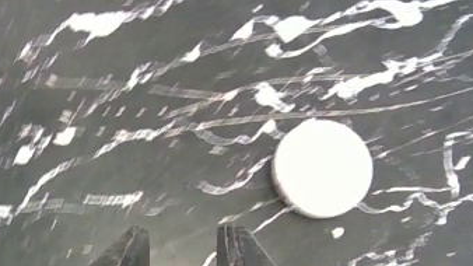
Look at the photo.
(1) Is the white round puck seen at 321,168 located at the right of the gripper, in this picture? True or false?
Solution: True
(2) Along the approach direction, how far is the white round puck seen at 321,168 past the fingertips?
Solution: 93 mm
